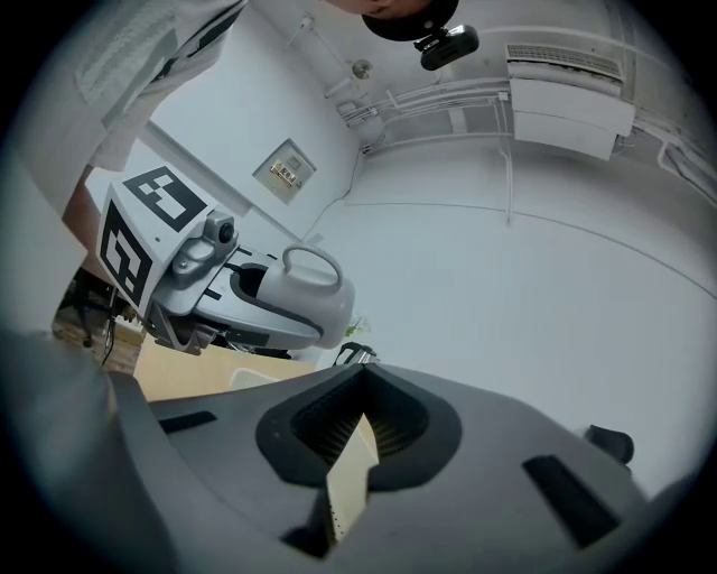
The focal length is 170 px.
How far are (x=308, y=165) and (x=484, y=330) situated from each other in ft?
7.079

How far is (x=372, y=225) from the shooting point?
1521mm

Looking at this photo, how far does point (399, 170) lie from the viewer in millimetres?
1655

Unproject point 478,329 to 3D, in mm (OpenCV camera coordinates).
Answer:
(635, 242, 784)

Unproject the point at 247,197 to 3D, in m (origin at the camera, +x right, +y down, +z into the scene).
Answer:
(-1.051, -0.797, 1.298)

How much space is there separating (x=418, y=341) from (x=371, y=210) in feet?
4.284

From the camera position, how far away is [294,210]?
1671 millimetres

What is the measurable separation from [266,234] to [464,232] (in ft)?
5.767

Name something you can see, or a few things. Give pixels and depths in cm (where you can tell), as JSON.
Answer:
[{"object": "cup", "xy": [299, 294], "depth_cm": 14.3}, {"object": "basket", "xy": [346, 478]}]

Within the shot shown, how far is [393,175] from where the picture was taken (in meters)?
1.673

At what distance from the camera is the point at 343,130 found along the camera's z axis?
1.710 metres

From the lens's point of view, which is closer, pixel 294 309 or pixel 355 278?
pixel 294 309

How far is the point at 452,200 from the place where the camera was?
1.171 meters

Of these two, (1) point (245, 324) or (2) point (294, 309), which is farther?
(2) point (294, 309)

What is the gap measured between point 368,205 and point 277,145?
1.126 meters

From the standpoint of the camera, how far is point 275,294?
5.38 inches

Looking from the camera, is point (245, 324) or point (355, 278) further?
point (355, 278)

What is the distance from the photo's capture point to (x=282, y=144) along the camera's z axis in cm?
132.8
